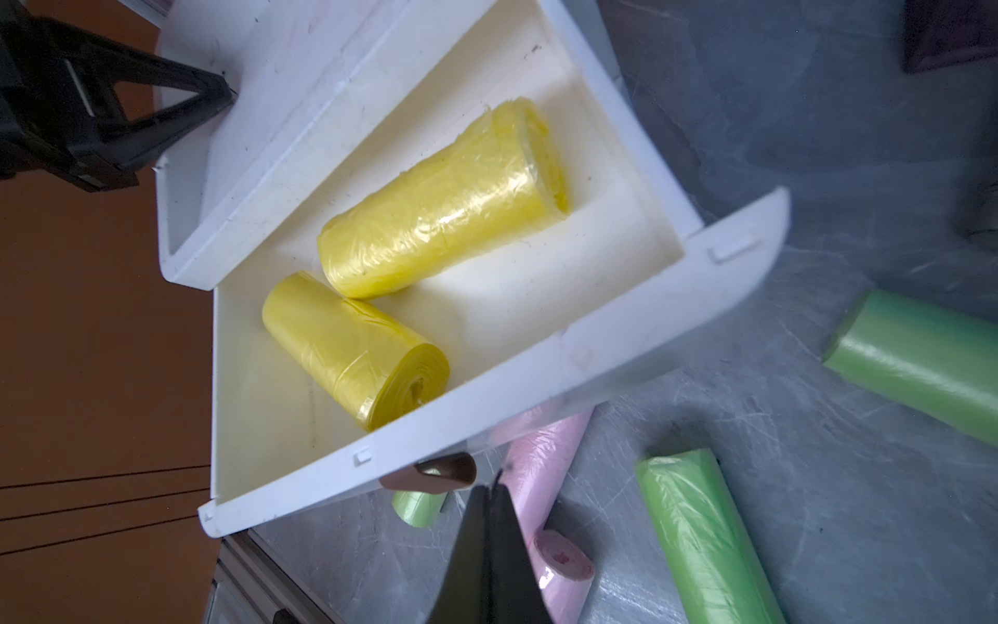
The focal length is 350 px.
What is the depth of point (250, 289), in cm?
23.3
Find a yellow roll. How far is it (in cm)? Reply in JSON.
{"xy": [483, 193], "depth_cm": 13.6}
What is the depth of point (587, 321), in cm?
8.5
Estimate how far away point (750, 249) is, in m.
0.068
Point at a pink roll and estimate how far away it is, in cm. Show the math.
Pixel: (538, 456)
Edge pixels: (507, 454), (564, 478)
Size in pixels = sqrt((564 - 507)**2 + (478 - 454)**2) = 62 px
Physical size ~ 4.7 cm
Depth = focal length * physical size / size in pixels = 350 * 4.7 / 62 = 26.5 cm
